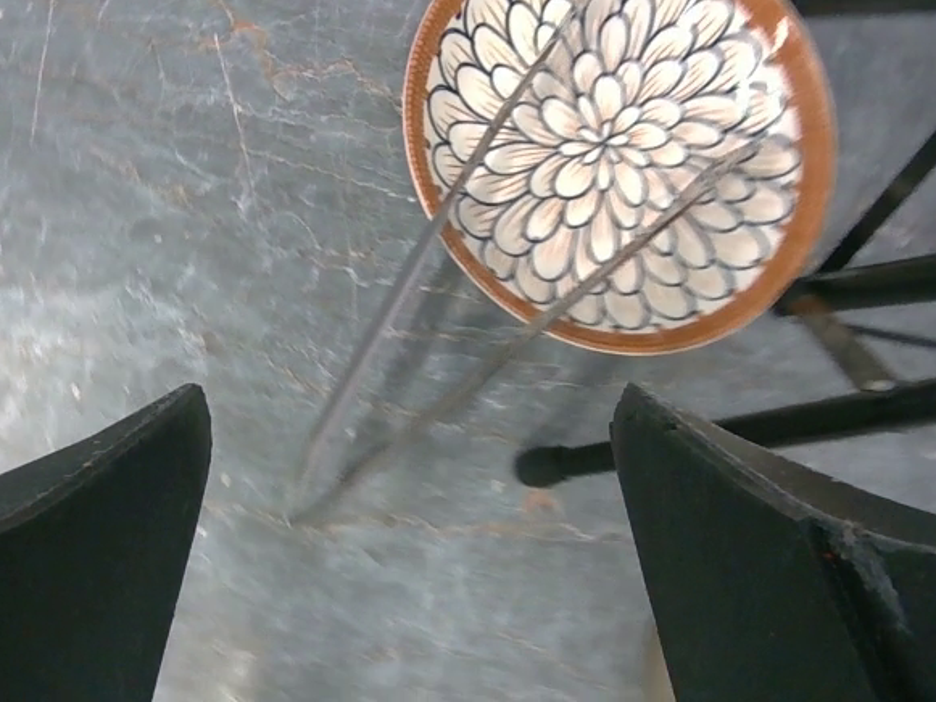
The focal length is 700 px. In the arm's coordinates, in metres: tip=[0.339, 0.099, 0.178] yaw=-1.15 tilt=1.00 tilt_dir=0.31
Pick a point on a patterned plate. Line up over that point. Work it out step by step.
Patterned plate: at (680, 74)
Going straight down, the gripper lands at: (348, 393)
Offset right in the image ≈ 0.163 m
Offset up in the image ≈ 0.158 m
Image right, in the arm's axes = (cos(yaw), sin(yaw)) = (cos(-1.15), sin(-1.15)) = (0.408, -0.913)
Image up, in the arm's axes = (-sin(yaw), cos(yaw)) = (0.913, 0.408)
Move = offset right × image right + offset up × image up = 0.163 × (0.408, -0.913) + 0.158 × (0.913, 0.408) = (0.211, -0.084) m
Target = tip + move = (0.339, 0.099) + (0.211, -0.084) = (0.550, 0.015) m
Length of the move = √(0.211² + (-0.084)²) = 0.227 m
Already lined up (within 0.02 m)? 0.227 ≥ 0.02, so no
